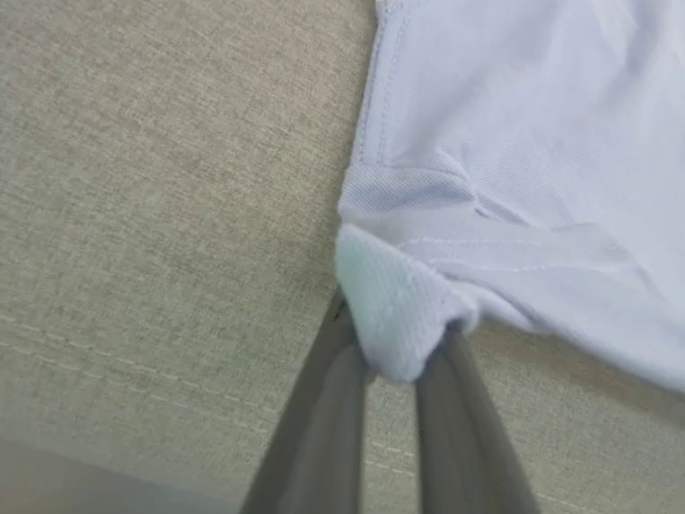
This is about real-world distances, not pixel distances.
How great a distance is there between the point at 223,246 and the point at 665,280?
0.21m

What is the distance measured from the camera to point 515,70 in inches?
6.90

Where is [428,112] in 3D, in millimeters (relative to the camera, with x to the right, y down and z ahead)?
(33, -55, 162)

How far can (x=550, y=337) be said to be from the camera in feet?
0.59

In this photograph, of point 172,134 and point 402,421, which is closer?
point 172,134

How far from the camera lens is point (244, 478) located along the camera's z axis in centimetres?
14.0

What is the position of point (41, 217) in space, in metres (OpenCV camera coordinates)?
(-0.083, -0.011, 0.124)

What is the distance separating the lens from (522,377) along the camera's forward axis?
0.17 meters

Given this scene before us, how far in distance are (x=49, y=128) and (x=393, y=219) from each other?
10.5 cm

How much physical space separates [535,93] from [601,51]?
0.06m

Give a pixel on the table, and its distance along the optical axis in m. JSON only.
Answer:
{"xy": [23, 137], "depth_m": 0.122}

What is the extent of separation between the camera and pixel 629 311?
183 millimetres

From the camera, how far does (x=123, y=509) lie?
0.13 meters

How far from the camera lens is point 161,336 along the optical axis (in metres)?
0.14

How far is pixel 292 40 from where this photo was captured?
0.491ft

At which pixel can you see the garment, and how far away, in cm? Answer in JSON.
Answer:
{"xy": [608, 137], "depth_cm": 19.6}

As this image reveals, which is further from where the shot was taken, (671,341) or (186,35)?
(671,341)

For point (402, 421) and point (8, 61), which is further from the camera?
point (402, 421)

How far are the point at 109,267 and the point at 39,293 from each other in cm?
1.8
